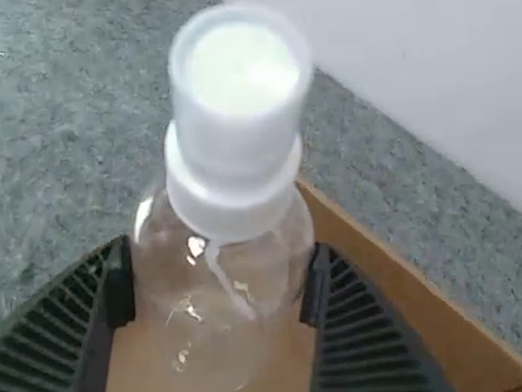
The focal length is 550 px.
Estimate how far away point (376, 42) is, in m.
0.35
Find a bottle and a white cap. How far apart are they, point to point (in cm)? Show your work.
Bottle: pixel (222, 239), depth: about 10.1 cm
White cap: pixel (240, 58), depth: about 7.1 cm
Gap across the image: about 2.8 cm
Depth gap = 10.1 - 7.1 = 3.0 cm
Straight-line distance = sqrt(gap across the image^2 + depth gap^2) = sqrt(2.8^2 + 3.0^2) = 4.1 cm
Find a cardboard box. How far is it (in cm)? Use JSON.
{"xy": [490, 376], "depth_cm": 24.4}
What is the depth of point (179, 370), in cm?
15.4
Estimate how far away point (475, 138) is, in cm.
34.4
